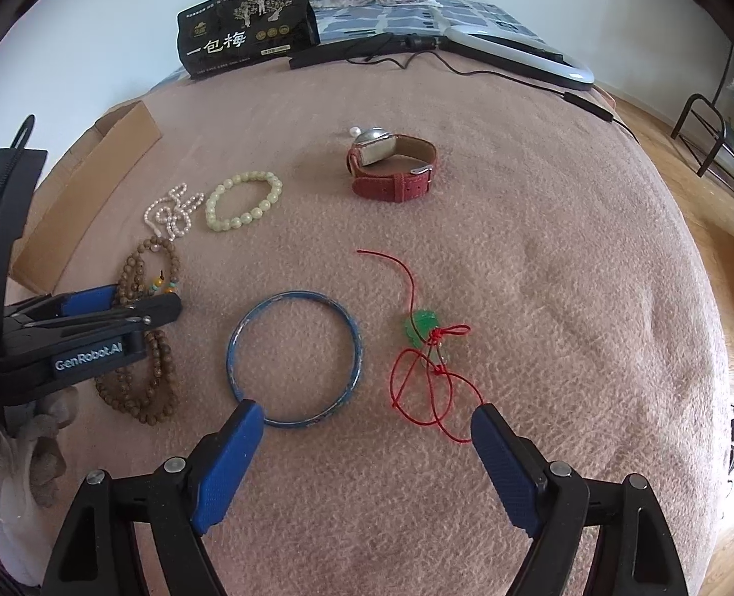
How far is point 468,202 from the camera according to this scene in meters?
0.182

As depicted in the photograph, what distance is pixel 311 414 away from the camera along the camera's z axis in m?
0.134

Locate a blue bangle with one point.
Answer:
(293, 362)

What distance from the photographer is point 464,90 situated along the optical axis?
0.263 meters

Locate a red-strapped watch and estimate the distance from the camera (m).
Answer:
(393, 164), 0.205 m

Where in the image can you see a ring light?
(521,53)

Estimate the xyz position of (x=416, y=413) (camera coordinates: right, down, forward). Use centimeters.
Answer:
(2.3, 5.2, 13.0)

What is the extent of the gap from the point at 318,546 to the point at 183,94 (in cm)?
59.9

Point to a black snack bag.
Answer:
[246,27]

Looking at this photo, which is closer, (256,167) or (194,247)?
(194,247)

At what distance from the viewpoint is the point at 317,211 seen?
188 millimetres

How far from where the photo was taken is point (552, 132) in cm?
22.2

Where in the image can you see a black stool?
(706,122)

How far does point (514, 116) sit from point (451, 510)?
1.039 feet

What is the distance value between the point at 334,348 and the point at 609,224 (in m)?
0.212

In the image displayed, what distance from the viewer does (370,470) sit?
120 millimetres

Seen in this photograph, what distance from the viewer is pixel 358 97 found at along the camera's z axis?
0.264 m

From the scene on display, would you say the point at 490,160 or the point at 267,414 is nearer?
the point at 267,414

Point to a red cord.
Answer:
(436,336)

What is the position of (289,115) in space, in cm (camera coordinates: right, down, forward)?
(-7.5, -18.3, 25.9)

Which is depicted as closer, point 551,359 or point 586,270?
point 551,359

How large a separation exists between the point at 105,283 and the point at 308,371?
0.662ft

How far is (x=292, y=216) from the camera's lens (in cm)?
18.9
